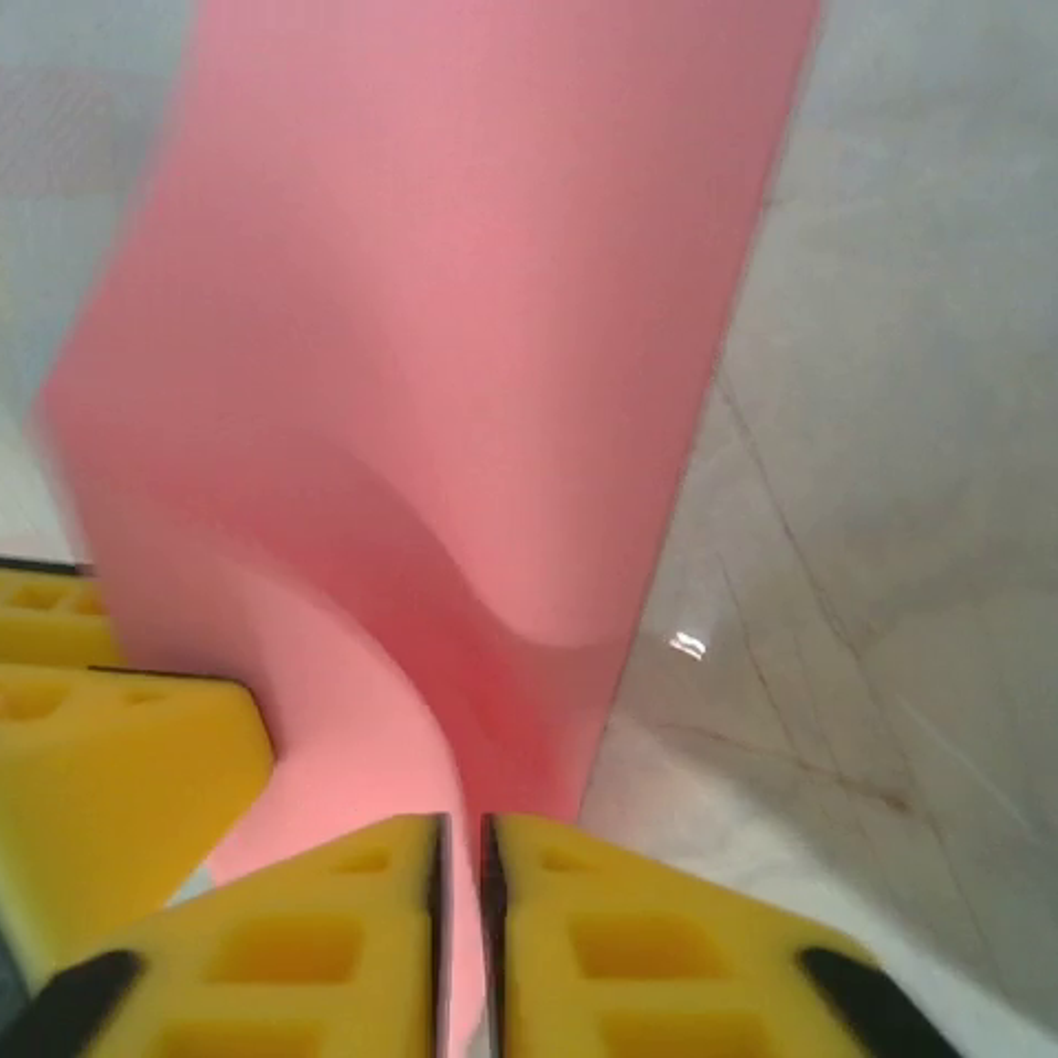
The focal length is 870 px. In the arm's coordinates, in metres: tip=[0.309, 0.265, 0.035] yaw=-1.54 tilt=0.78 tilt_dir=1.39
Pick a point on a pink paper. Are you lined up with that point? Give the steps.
Pink paper: at (378, 386)
Where the gripper would land, going straight down: (604, 762)
Gap right in the image ≈ -0.038 m
Gap up in the image ≈ 0.044 m
Image right, in the arm's axes = (cos(yaw), sin(yaw)) = (cos(-1.54), sin(-1.54)) = (0.031, -1.000)
Image up, in the arm's axes = (-sin(yaw), cos(yaw)) = (1.000, 0.031)
Move = gap right × image right + gap up × image up = -0.038 × (0.031, -1.000) + 0.044 × (1.000, 0.031) = (0.043, 0.039) m
New position = tip + move = (0.309, 0.265) + (0.043, 0.039) = (0.352, 0.304) m
Length of the move = √(0.043² + 0.039²) = 0.058 m
Lined up (within 0.02 m)? 0.058 ≥ 0.02, so no
